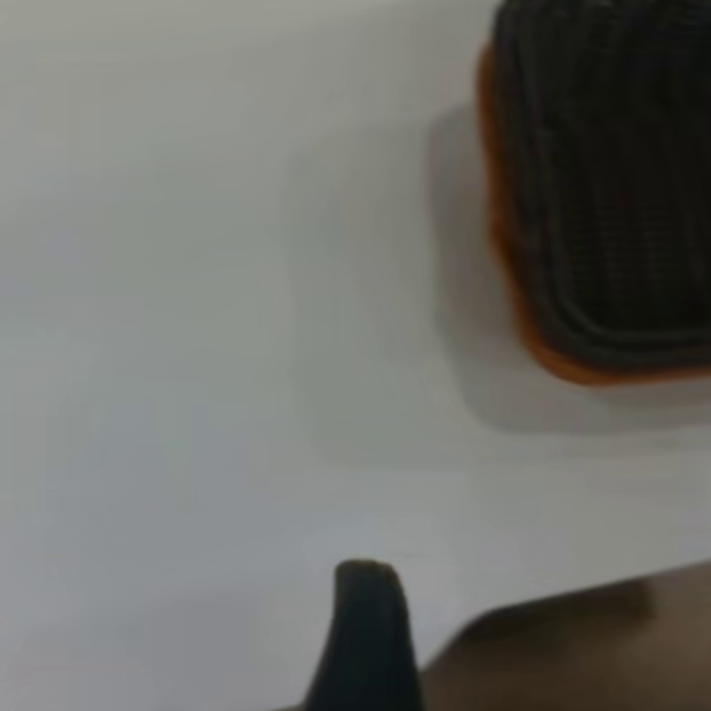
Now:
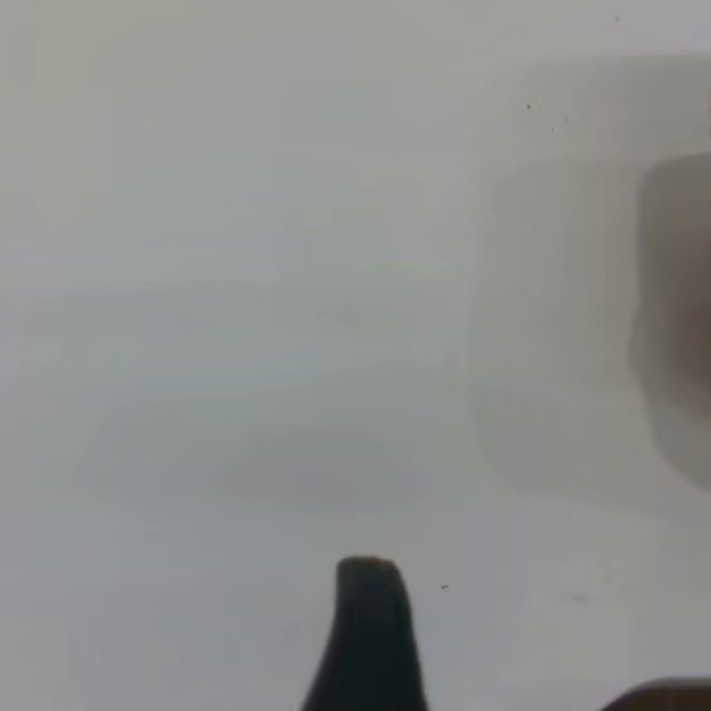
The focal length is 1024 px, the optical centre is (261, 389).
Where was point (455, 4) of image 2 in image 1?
out of view
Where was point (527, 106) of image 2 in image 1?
[307, 73]
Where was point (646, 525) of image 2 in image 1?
[463, 475]
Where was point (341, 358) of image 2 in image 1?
[178, 369]
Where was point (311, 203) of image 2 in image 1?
[120, 214]
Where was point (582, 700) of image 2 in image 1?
[430, 639]
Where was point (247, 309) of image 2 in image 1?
[82, 336]
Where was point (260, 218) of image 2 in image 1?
[75, 238]
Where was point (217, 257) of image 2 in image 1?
[41, 287]
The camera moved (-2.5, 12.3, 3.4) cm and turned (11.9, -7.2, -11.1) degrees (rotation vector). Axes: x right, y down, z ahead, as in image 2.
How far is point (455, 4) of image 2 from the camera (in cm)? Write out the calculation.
In image 1: out of view, so can't triangulate
Depth ≈ 64.9 cm
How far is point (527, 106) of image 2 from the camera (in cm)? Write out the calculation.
In image 1: (307, 73)
Lens distortion: small
Without the rotation = (307, 73) rotated by (-11.9, 7.2, 11.1) degrees = (471, 317)
Parallax in y = 317 - 106 = 211 px
Pixels from centre = 317 - 389 = -72 px
Depth = (focal length · move down - pixels from centre · move ahead) / parallax = (1024 · 12.3 - (-72) · 3.4) / 211 = (12595.2 - (-244.8)) / 211 = 12840 / 211 = 60.9 cm
